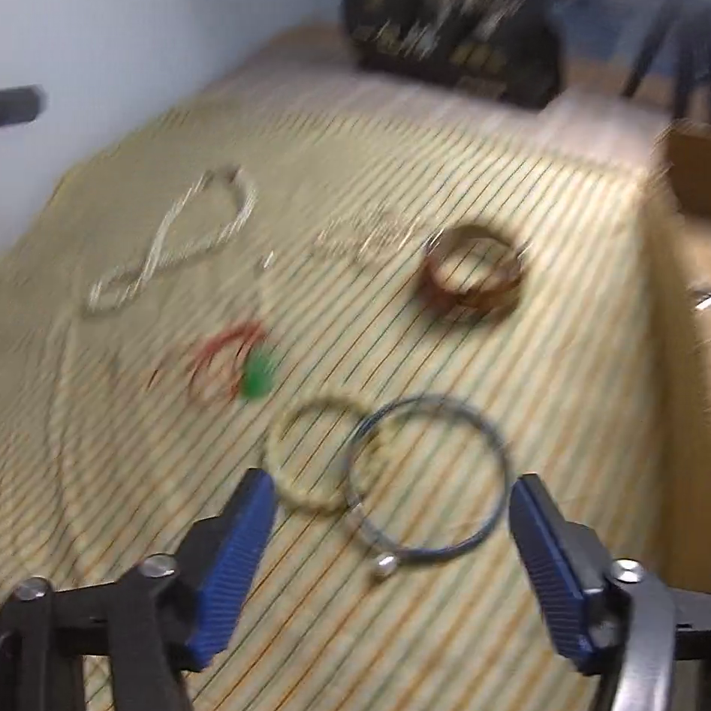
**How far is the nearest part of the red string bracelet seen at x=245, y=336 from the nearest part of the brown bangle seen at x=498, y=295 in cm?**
8.6 cm

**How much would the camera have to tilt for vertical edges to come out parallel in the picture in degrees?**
54 deg

